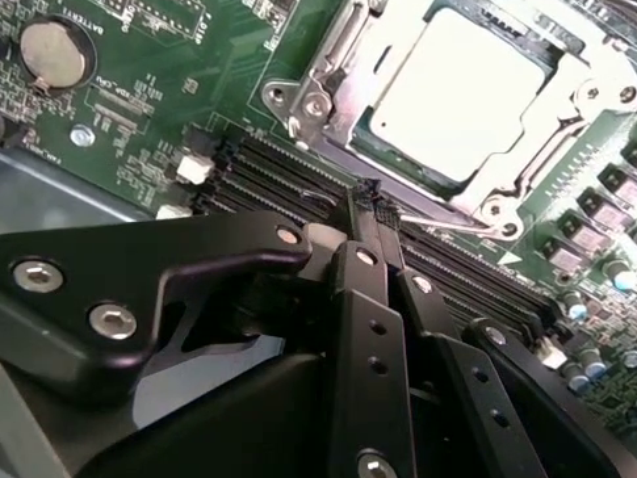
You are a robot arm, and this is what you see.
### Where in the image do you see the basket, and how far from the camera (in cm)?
No basket in view, so I can't say.

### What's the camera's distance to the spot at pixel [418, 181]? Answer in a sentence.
The spot at pixel [418, 181] appears at a camera distance of 17.7 cm.

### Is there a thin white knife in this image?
no

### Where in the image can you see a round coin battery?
[53, 51]

